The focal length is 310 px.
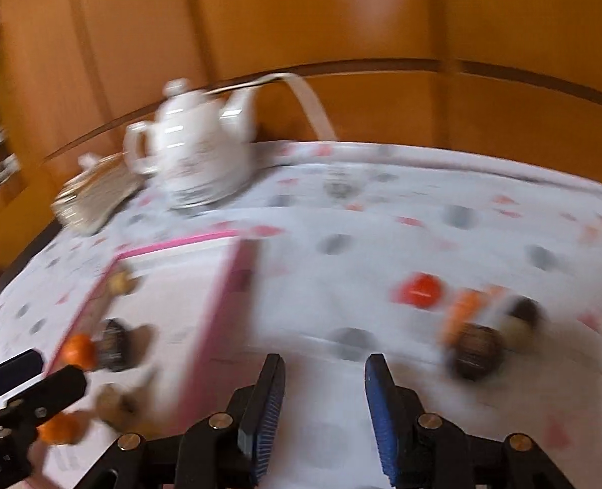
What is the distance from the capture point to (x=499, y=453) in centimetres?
5.4

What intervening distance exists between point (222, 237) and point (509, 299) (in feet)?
0.92

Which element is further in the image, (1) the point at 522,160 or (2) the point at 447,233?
(1) the point at 522,160

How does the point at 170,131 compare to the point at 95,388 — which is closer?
the point at 95,388

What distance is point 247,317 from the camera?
0.26 meters

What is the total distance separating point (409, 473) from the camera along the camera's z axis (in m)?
0.06

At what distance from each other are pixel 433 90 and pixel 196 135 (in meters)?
0.32

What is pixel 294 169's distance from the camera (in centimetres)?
47.6

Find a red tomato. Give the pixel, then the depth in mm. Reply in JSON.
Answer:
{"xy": [419, 291], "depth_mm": 220}

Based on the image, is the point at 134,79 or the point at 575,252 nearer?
the point at 575,252

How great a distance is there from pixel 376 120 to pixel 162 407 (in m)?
0.43

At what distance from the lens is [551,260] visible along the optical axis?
0.24 m

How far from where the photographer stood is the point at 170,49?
464mm

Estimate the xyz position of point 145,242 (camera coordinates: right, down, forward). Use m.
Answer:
(-0.226, -0.008, 0.409)

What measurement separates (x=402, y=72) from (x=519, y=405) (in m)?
0.40

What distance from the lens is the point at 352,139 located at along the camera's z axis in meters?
0.45

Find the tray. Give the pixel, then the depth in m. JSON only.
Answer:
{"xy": [225, 310], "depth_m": 0.245}

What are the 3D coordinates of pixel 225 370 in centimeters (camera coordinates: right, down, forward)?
(-5.9, 9.4, 21.7)

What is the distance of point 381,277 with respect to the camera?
0.26 m
